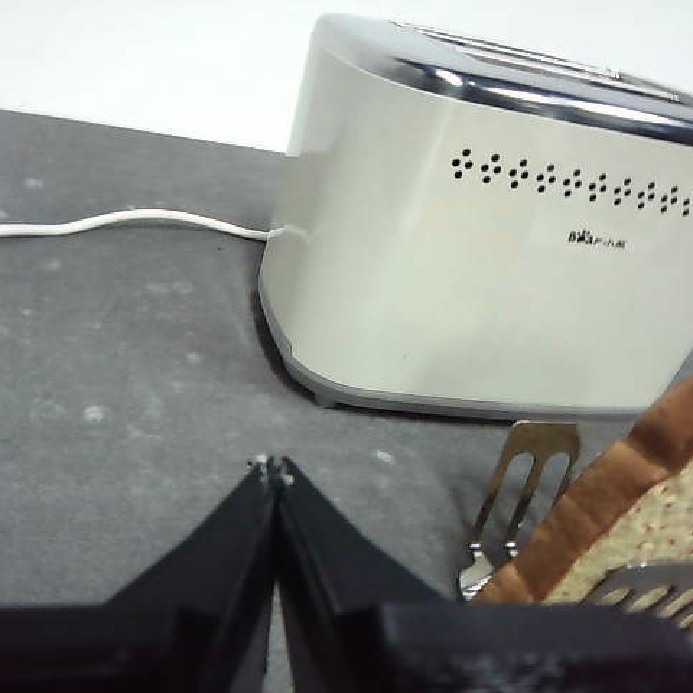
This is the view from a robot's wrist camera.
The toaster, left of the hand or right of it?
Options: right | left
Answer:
right
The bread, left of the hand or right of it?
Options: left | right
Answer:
right
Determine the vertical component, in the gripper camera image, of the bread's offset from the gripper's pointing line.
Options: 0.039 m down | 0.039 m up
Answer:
0.039 m down
